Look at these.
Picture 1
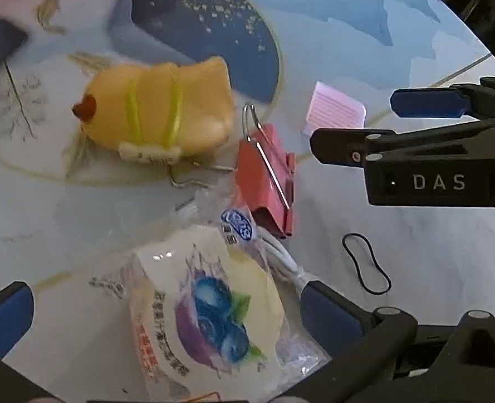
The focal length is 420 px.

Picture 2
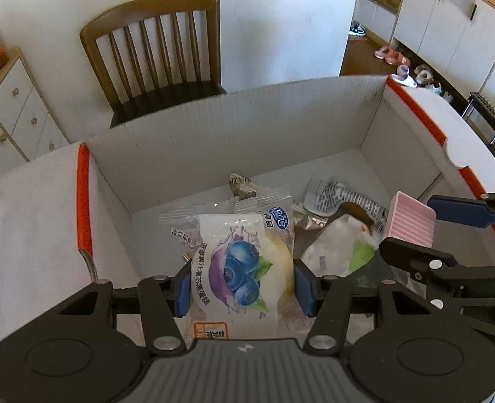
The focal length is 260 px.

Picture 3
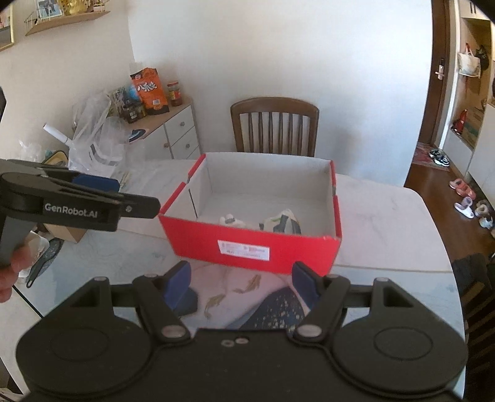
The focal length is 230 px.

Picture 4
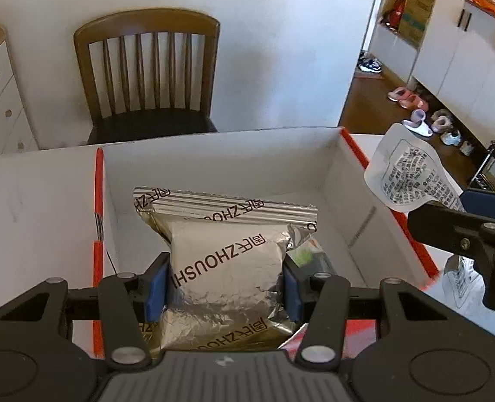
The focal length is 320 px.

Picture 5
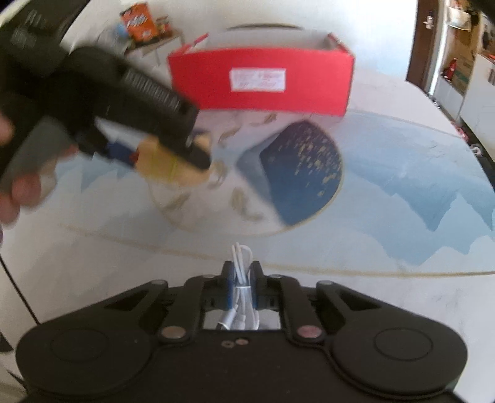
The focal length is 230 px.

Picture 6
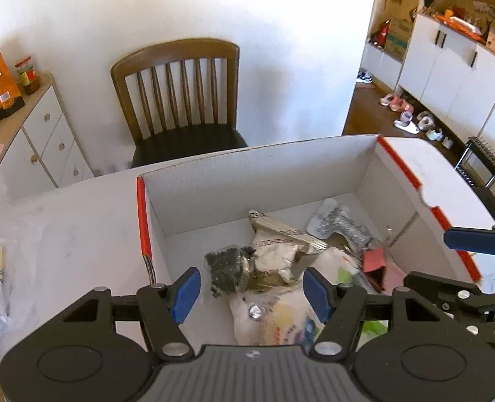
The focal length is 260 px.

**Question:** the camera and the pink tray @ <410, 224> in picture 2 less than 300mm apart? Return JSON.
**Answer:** {"result": true}

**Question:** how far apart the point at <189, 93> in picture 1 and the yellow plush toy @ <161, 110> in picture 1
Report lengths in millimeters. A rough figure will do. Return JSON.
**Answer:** {"result_mm": 15}

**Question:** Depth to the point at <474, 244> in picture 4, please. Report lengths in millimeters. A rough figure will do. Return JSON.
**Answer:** {"result_mm": 102}

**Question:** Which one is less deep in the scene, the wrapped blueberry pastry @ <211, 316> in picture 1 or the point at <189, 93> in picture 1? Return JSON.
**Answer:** {"result": "wrapped blueberry pastry @ <211, 316> in picture 1"}

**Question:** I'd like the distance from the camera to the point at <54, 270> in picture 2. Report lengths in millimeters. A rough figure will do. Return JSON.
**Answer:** {"result_mm": 215}

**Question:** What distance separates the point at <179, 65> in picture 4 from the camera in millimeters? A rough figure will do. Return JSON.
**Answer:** {"result_mm": 986}

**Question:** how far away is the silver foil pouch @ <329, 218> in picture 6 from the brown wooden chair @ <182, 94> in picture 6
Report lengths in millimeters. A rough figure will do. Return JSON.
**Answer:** {"result_mm": 819}

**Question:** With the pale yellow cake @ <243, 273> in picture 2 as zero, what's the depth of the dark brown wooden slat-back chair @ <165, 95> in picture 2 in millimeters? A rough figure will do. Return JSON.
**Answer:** {"result_mm": 740}

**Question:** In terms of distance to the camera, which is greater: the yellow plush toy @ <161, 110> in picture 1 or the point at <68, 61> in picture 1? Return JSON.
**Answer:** {"result": "point at <68, 61> in picture 1"}

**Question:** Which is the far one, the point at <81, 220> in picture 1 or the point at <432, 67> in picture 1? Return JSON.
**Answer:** {"result": "point at <432, 67> in picture 1"}

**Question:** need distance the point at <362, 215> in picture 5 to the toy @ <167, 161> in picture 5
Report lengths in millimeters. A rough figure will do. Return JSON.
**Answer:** {"result_mm": 188}

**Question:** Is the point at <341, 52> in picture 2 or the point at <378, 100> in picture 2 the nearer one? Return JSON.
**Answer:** {"result": "point at <378, 100> in picture 2"}

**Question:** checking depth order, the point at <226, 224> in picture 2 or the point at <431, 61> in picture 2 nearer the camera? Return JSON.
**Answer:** {"result": "point at <226, 224> in picture 2"}

